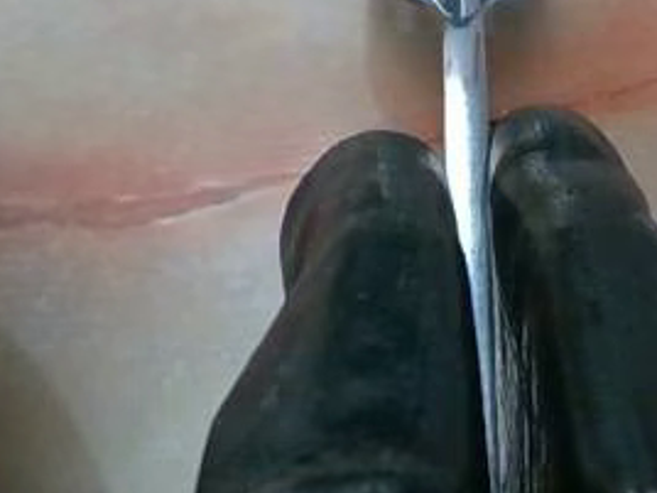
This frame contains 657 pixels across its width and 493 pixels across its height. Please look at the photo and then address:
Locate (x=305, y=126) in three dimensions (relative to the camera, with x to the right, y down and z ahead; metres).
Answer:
(-0.003, -0.014, 0.120)

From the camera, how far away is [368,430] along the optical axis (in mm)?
63

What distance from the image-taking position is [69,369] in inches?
4.08

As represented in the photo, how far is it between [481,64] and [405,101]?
0.01 meters

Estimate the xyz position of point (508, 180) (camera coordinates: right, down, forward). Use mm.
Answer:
(20, -7, 109)

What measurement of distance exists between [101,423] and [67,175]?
33 millimetres

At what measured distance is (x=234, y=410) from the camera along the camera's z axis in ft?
0.25

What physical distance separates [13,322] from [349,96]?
46 millimetres

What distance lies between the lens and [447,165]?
0.12 meters

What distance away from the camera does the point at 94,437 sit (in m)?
0.10

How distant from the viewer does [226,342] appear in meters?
0.10

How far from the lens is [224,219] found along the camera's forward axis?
0.11 metres

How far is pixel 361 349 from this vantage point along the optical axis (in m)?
0.07

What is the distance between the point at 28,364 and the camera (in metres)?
0.10

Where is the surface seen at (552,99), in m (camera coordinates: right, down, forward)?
(0.027, -0.018, 0.119)

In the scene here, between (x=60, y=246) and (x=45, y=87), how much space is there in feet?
0.08
